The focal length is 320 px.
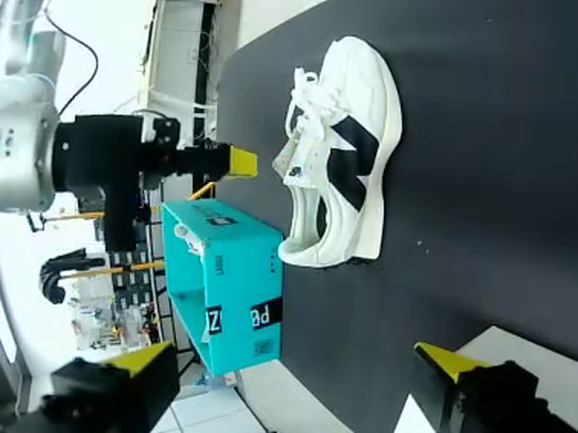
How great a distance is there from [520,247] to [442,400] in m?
0.24

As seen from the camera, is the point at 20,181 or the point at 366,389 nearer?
the point at 20,181

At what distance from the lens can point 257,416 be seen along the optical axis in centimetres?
281.7

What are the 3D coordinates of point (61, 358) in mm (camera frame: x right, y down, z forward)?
(-2762, 1669, 2892)

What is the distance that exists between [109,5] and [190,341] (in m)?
3.99

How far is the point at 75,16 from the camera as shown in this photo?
2.27 metres

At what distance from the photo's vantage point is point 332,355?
1.646 feet

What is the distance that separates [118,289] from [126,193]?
2907mm

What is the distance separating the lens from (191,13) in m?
2.92

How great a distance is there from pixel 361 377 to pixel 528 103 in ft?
1.41

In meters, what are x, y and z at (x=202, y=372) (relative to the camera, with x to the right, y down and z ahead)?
(-0.995, 1.772, 3.282)

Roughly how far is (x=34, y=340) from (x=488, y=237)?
13.894 feet

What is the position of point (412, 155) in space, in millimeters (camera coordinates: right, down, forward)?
(140, -71, 346)

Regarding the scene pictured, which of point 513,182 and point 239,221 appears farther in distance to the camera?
point 239,221

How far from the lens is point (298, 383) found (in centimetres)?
208.5

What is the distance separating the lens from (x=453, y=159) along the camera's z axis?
0.30 meters

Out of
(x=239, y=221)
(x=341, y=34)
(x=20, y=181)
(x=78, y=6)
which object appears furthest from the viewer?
(x=78, y=6)

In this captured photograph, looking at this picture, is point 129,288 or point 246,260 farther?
point 129,288

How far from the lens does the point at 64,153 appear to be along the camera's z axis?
0.21 meters

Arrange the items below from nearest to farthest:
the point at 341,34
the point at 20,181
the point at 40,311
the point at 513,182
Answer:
the point at 20,181 < the point at 513,182 < the point at 341,34 < the point at 40,311

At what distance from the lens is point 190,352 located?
3.55 m

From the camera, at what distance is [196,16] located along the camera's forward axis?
2.95 meters

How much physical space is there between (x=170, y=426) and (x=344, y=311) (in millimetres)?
3148
